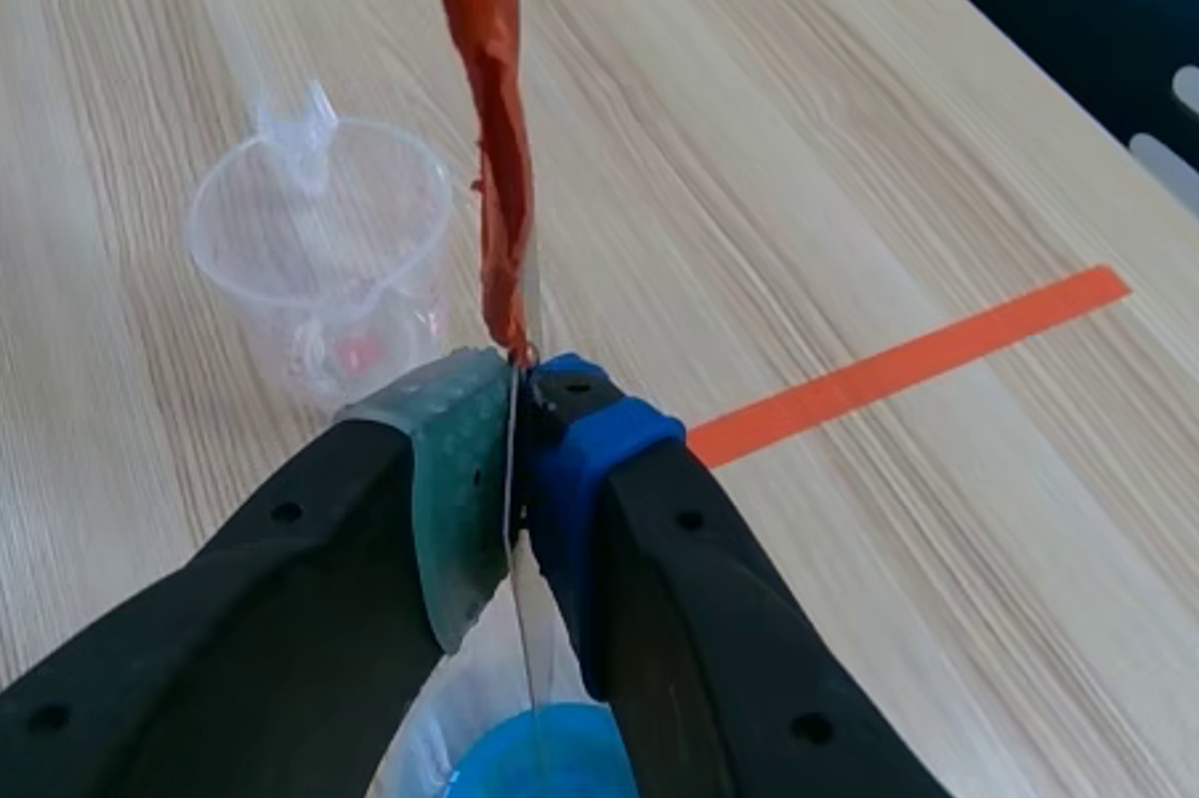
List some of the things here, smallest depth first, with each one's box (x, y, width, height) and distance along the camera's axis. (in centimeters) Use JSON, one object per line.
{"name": "clear plastic cup", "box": [186, 88, 266, 322], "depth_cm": 41.8}
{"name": "orange tape strip", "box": [689, 266, 441, 202], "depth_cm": 42.0}

